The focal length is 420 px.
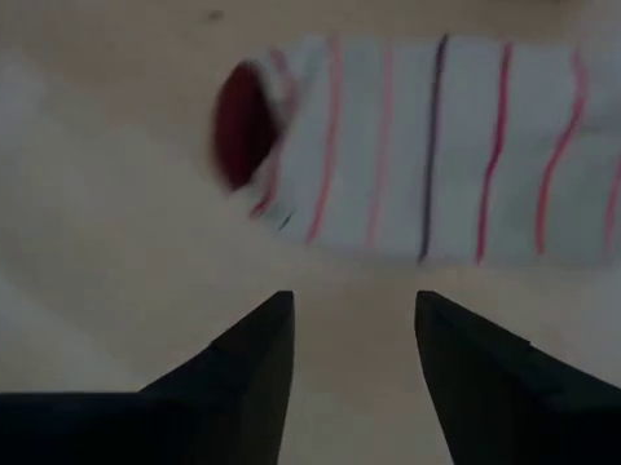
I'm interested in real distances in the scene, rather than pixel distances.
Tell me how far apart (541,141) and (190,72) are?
0.142 meters

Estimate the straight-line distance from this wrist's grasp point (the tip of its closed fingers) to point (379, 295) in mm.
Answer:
52

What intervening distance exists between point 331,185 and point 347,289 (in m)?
0.041

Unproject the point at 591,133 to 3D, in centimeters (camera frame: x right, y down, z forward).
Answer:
(10.0, -3.5, 14.7)

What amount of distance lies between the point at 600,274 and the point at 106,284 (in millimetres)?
194

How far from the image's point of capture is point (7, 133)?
0.196m

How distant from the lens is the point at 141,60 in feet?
0.601

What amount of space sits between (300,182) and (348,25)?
6.6 centimetres

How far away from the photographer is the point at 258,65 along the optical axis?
170mm

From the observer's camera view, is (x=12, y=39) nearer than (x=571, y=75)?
No

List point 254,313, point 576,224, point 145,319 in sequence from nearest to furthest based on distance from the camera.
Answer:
point 254,313
point 576,224
point 145,319

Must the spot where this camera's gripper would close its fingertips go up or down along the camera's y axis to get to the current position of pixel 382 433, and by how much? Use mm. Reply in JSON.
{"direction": "down", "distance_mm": 56}

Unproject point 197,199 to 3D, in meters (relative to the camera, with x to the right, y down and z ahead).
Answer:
(-0.047, -0.014, 0.173)

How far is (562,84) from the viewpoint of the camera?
15.0 cm

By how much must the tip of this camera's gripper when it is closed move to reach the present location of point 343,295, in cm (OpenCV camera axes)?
(0.1, 0.5, 5.3)

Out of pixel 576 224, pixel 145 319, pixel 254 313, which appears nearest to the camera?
pixel 254 313

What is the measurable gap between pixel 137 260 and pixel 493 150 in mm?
150

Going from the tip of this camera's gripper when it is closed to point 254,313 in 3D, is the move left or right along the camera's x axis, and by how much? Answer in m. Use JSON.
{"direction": "left", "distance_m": 0.023}

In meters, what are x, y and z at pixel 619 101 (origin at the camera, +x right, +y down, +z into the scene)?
(0.109, -0.046, 0.146)

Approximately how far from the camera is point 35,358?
0.187 m

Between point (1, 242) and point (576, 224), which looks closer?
point (576, 224)

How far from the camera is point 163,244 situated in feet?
0.579

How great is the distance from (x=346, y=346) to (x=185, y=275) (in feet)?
0.236

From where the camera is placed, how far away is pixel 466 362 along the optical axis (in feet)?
0.249

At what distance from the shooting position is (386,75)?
0.163 metres

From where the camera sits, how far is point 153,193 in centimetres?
17.8

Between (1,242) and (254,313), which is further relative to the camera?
(1,242)
